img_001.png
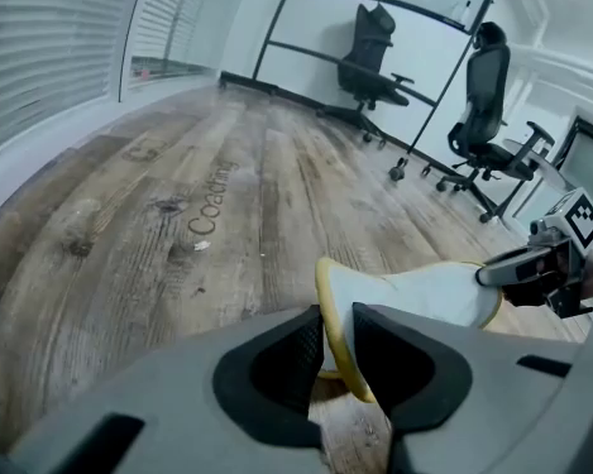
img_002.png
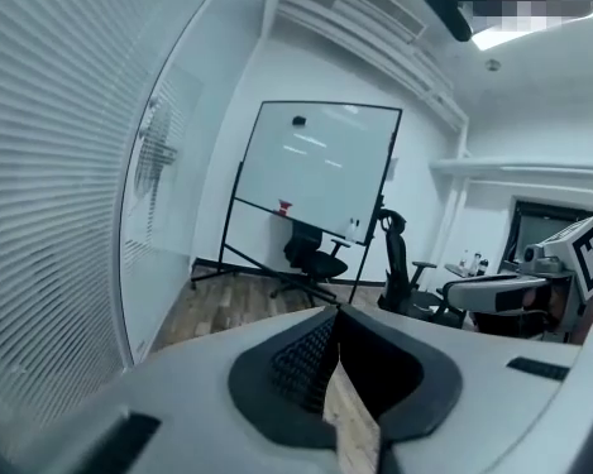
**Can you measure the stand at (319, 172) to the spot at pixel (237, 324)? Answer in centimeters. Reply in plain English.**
They're about 118.9 cm apart.

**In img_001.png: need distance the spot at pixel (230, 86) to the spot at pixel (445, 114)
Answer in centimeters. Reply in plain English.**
approx 227.5 cm

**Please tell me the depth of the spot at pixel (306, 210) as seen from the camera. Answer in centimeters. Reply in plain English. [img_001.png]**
Approximately 32.6 cm.

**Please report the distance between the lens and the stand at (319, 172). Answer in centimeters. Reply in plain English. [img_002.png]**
Close to 120.1 cm.

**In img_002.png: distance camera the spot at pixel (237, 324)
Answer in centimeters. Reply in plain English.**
Roughly 130.1 cm from the viewpoint.

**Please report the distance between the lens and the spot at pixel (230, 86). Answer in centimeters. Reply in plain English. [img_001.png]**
The camera is 110.6 cm from the spot at pixel (230, 86).

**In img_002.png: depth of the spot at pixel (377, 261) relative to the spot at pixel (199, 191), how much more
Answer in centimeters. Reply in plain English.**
I'd say 88.4 cm.

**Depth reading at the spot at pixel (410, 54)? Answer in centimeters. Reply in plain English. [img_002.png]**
132.0 cm or so.

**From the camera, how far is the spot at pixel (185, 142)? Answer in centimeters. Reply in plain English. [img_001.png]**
The spot at pixel (185, 142) sits about 35.9 cm away.

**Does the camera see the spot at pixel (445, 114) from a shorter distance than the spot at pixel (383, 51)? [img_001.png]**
No.

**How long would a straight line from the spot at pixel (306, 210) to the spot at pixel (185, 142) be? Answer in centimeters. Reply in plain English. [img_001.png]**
~30.4 cm

